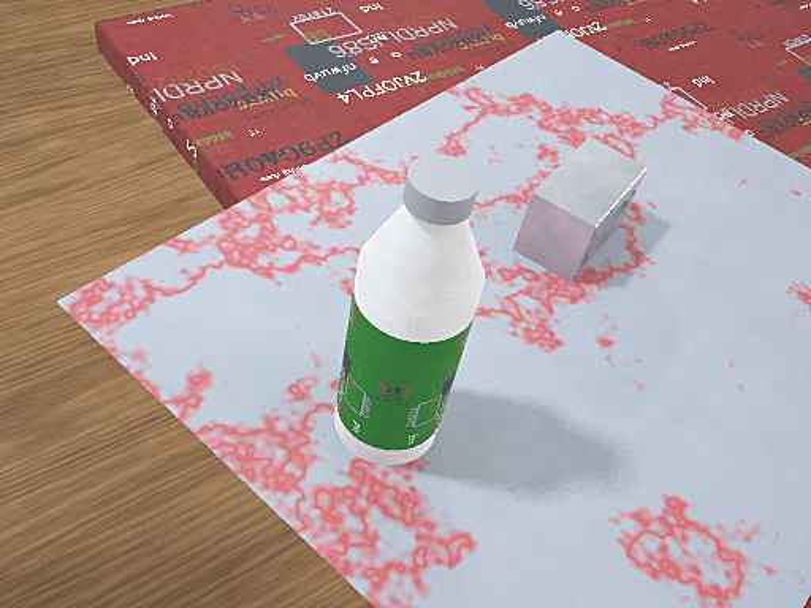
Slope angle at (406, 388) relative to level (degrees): 90°
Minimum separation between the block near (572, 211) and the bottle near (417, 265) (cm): 14 cm
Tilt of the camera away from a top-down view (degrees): 43°
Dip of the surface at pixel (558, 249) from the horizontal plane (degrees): 90°
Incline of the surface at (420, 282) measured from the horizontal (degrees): 65°
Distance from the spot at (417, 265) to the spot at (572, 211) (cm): 22 cm
